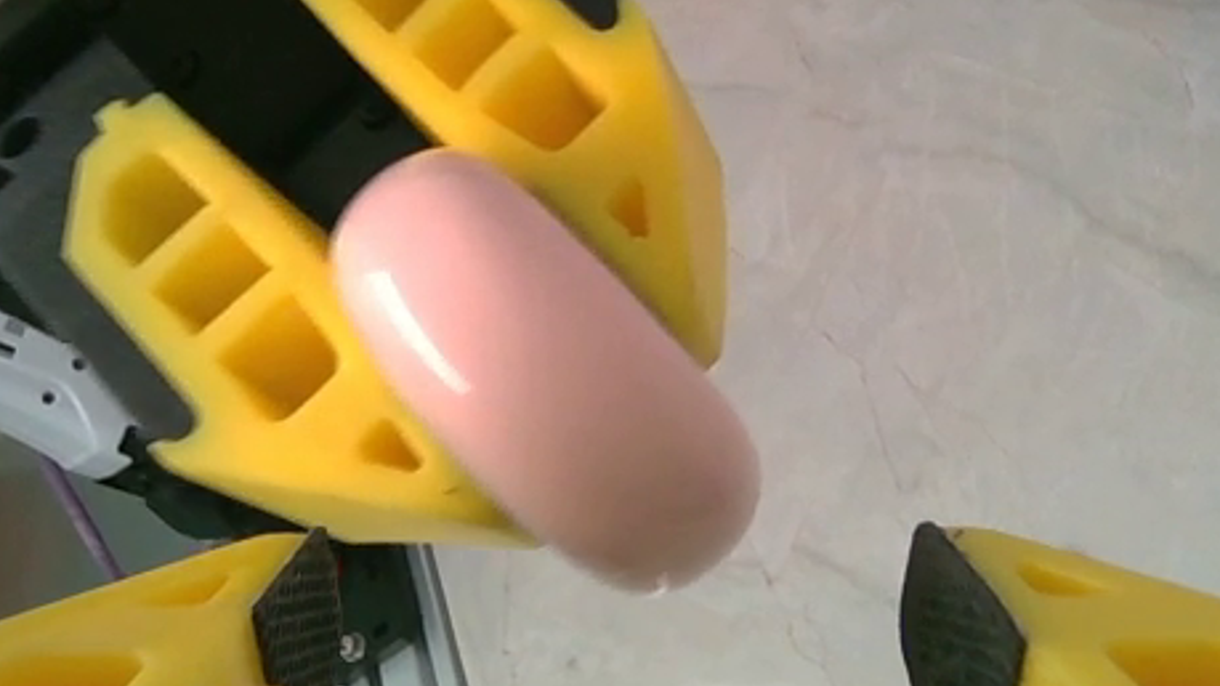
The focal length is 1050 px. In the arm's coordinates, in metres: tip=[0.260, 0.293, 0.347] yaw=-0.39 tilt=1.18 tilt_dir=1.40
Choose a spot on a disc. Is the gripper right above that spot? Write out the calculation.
Disc: pixel (535, 362)
Where the gripper would land: (618, 586)
Offset right in the image ≈ 0.003 m
Offset up in the image ≈ 0.012 m
Image right, in the arm's axes = (cos(yaw), sin(yaw)) = (cos(-0.39), sin(-0.39)) = (0.925, -0.380)
Image up, in the arm's axes = (-sin(yaw), cos(yaw)) = (0.380, 0.925)
Move = offset right × image right + offset up × image up = 0.003 × (0.925, -0.380) + 0.012 × (0.380, 0.925) = (0.007, 0.010) m
Goal = tip + move = (0.260, 0.293) + (0.007, 0.010) = (0.267, 0.303) m
Length of the move = √(0.007² + 0.010²) = 0.012 m
Lined up (within 0.02 m)? 0.012 < 0.02, so yes
